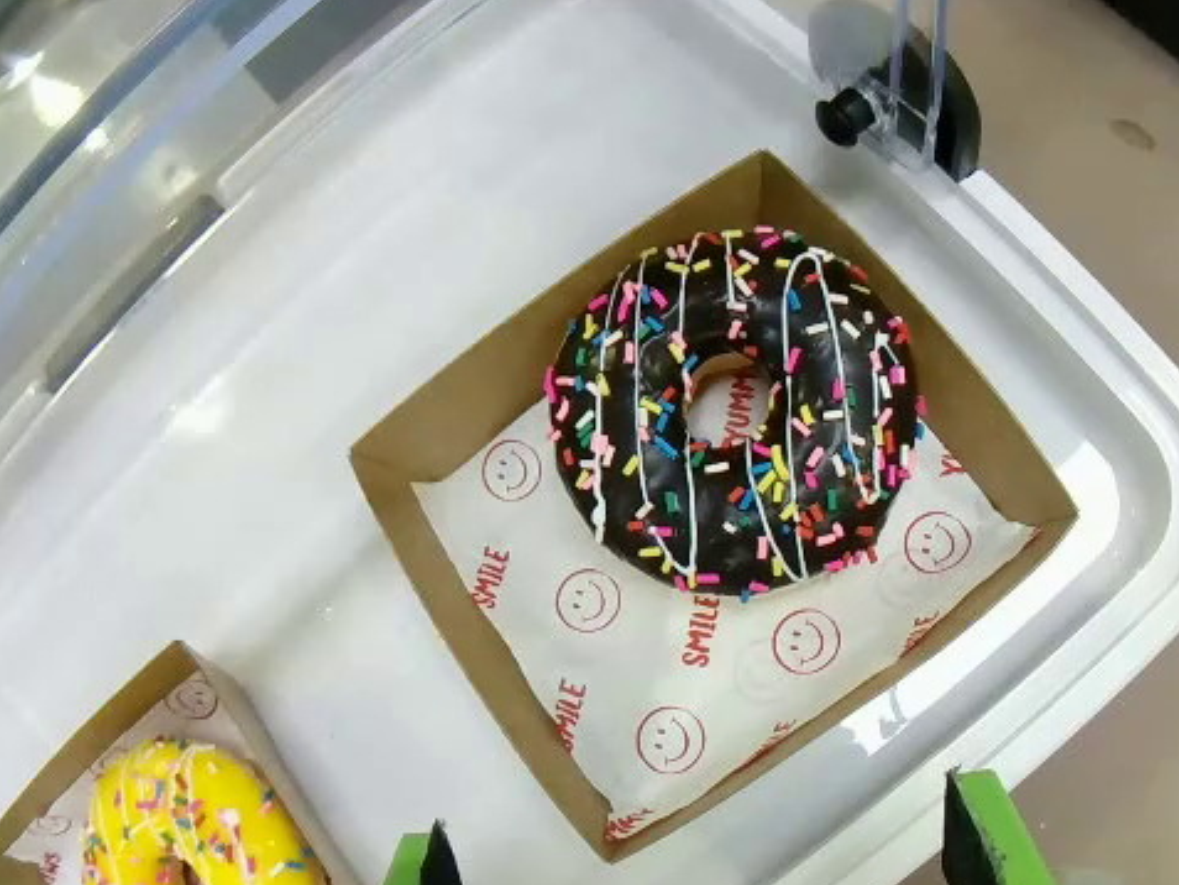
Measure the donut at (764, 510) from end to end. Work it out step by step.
Actual span ≈ 8.9 cm
Edge pixels: (556, 446), (916, 379)
Span in the image = √((916 − 556)² + (446 − 379)²) = 366 px
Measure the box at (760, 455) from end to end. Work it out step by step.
Actual span ≈ 15.0 cm
Edge pixels: (465, 674), (937, 326)
Span in the image = √((937 − 465)² + (674 − 326)²) = 586 px
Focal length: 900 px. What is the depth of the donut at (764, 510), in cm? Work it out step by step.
Distance = focal length × actual span ÷ span in the image = 900 × 8.9 ÷ 366 = 21.9 cm
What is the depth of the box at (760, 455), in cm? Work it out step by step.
Distance = focal length × actual span ÷ span in the image = 900 × 15.0 ÷ 586 = 23.0 cm
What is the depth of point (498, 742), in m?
0.243
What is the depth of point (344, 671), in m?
0.254
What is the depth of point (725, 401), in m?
0.243
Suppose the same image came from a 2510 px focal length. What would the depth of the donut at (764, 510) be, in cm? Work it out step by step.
Distance = focal length × actual span ÷ span in the image = 2510 × 8.9 ÷ 366 = 61.0 cm
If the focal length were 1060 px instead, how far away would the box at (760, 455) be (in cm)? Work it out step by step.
Distance = focal length × actual span ÷ span in the image = 1060 × 15.0 ÷ 586 = 27.1 cm
